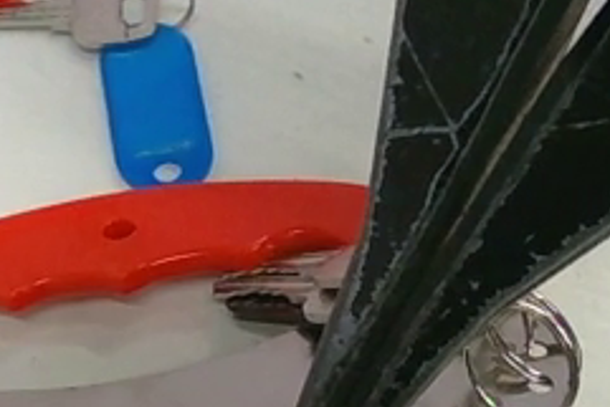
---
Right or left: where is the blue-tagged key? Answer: Left.
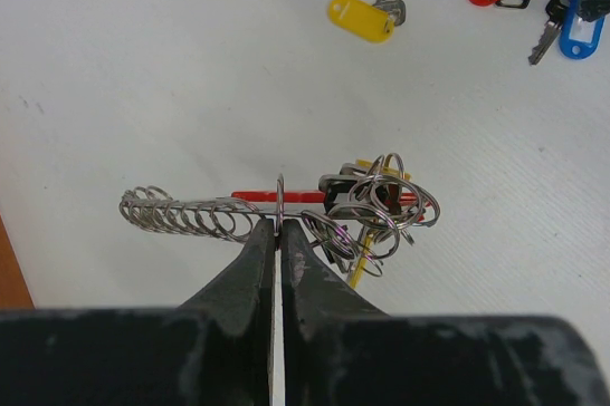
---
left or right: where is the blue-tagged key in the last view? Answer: Right.
